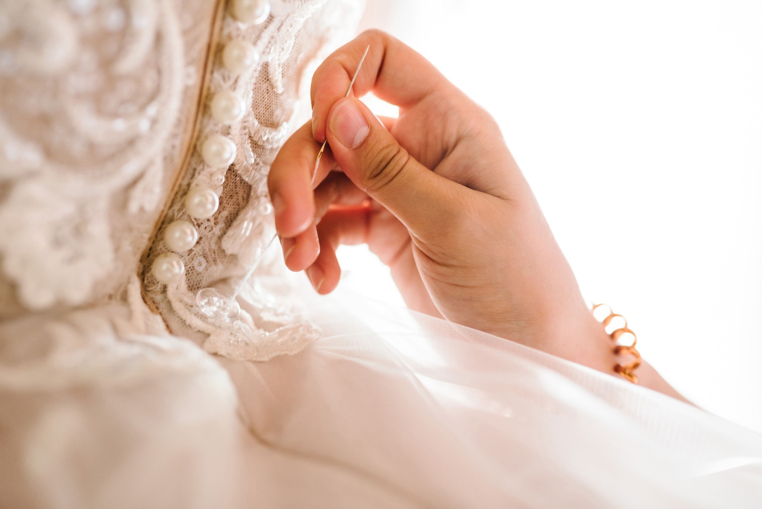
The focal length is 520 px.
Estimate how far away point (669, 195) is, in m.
0.223
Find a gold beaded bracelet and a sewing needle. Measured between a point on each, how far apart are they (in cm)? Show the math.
Gold beaded bracelet: pixel (622, 348), depth ≈ 17.5 cm
Sewing needle: pixel (346, 96), depth ≈ 14.1 cm
Offset in the image plane ≈ 11.6 cm
Depth offset = 17.5 - 14.1 = 3.4 cm
Total distance = sqrt(offset in the image plane^2 + depth offset^2) = sqrt(11.6^2 + 3.4^2) = 12.1 cm
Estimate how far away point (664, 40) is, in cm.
20.4
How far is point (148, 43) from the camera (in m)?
0.095
